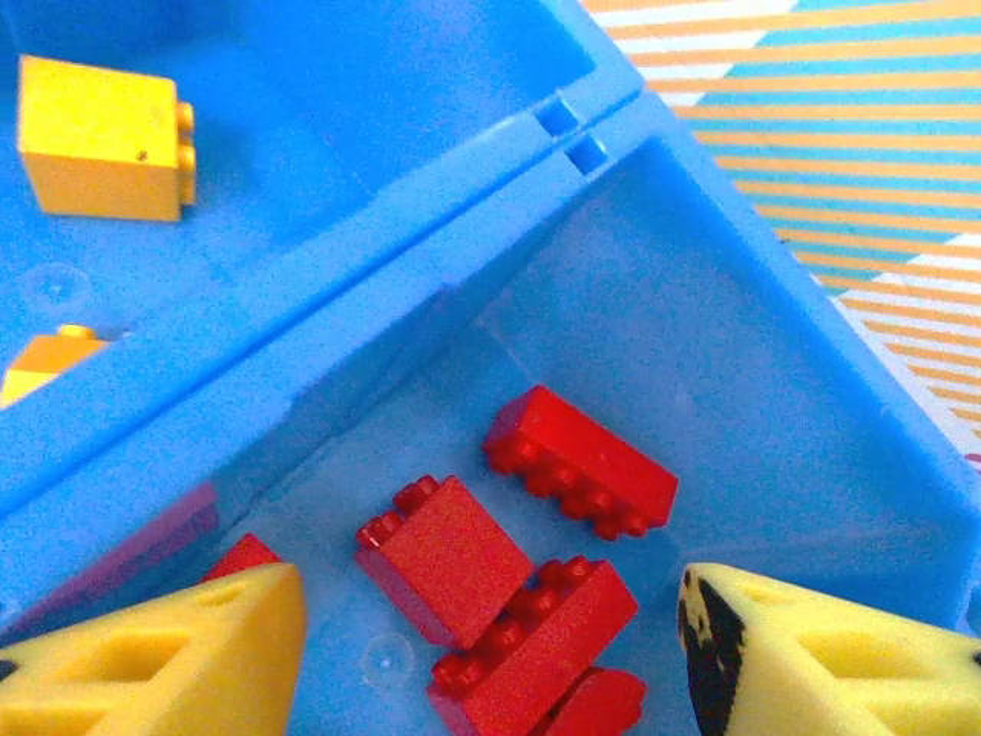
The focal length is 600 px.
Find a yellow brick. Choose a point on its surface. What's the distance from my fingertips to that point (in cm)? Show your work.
Where the fingertips would meet: pixel (493, 597), depth ≈ 9.3 cm
Yellow brick: pixel (103, 134), depth ≈ 17.0 cm
Forward = object depth - fingertip depth = 17.0 - 9.3 = 7.7 cm
Right of the fingertips ≈ -11.0 cm
Down from the fingertips ≈ -10.2 cm
Total distance = sqrt(forward^2 + right^2 + down^2) = sqrt(7.7^2 + (-11.0)^2 + (-10.2)^2) = 16.9 cm
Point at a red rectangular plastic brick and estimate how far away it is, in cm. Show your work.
Pixel: (574, 460)
Opposite edges: (498, 414), (662, 524)
Apparent size = sqrt((662 - 498)^2 + (524 - 414)^2) = 197 px
Real size ≈ 6.9 cm
Distance from the camera = focal length * real size / apparent size = 600 * 6.9 / 197 = 21.0 cm
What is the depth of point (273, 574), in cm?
8.5
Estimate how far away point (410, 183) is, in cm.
11.4
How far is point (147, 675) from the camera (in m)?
0.072
